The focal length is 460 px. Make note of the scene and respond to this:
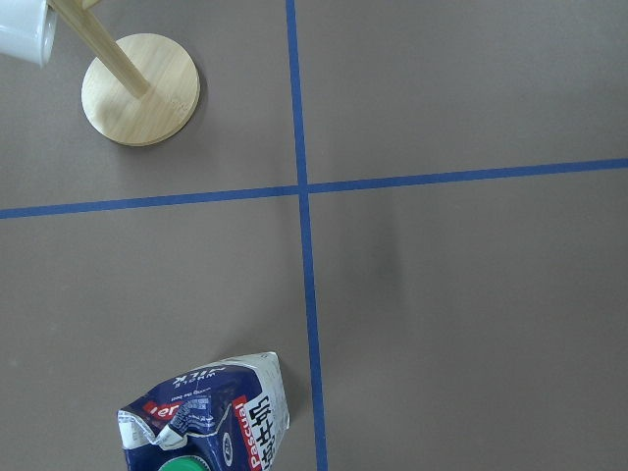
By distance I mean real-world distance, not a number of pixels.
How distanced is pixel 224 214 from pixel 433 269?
219 mm

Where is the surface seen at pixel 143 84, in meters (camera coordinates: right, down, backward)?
(-0.179, -0.161, -0.478)

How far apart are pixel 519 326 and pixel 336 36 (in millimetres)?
356

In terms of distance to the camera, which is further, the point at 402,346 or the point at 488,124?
the point at 488,124

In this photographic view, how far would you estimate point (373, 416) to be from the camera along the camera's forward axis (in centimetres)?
43.1

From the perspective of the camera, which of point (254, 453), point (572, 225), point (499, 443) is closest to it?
point (254, 453)

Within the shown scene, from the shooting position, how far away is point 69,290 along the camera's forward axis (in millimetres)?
468

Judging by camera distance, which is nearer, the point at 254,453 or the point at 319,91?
the point at 254,453

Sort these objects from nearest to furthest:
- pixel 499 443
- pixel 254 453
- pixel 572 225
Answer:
pixel 254 453
pixel 499 443
pixel 572 225

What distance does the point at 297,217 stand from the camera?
468mm

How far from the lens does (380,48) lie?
495 mm

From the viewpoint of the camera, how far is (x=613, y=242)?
1.464ft

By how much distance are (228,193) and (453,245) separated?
236 millimetres

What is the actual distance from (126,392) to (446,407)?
1.017 ft

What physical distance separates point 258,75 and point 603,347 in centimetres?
44.3

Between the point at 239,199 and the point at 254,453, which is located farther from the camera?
the point at 239,199

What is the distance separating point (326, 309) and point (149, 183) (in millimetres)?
228

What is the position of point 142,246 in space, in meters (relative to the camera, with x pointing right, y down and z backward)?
(-0.178, 0.009, -0.472)

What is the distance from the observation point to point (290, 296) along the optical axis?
1.492ft

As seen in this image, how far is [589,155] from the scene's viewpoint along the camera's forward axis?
462 millimetres

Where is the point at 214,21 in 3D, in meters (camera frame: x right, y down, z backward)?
(-0.112, -0.244, -0.512)

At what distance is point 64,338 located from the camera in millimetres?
460

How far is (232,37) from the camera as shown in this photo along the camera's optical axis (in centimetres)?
50.7
